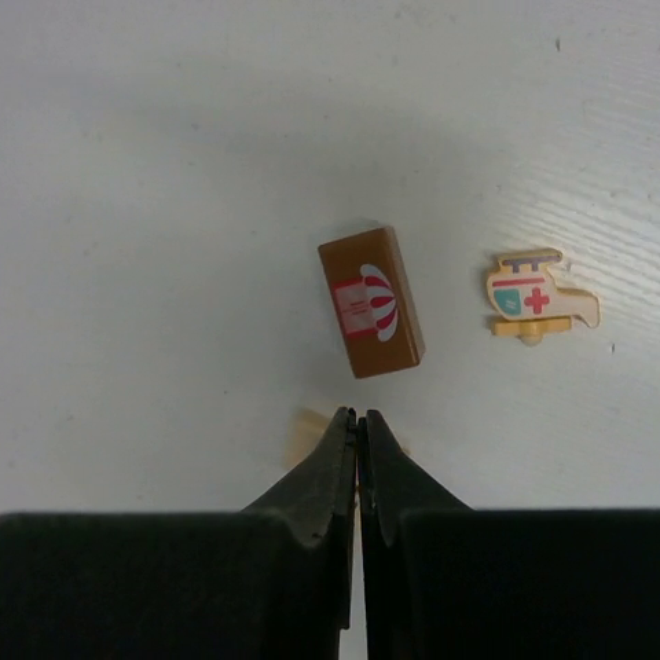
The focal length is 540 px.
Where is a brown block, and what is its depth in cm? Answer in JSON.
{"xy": [363, 267], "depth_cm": 22.1}
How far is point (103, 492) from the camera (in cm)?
30.8
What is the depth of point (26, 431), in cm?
31.0
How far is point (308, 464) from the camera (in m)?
0.101
